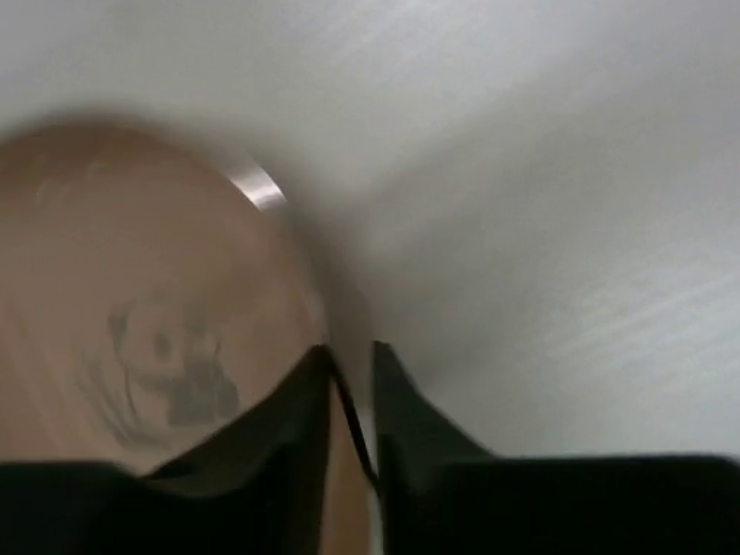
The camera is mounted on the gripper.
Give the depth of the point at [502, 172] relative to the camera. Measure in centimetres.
I'd say 14.3 cm.
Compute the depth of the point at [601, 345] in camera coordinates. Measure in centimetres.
The depth is 15.2 cm.
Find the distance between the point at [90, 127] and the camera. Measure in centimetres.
It's roughly 15.9 cm from the lens.
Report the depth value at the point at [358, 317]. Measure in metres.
The depth is 0.161 m.
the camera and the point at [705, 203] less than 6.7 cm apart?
No.
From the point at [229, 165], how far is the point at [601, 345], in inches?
4.3 in or so.
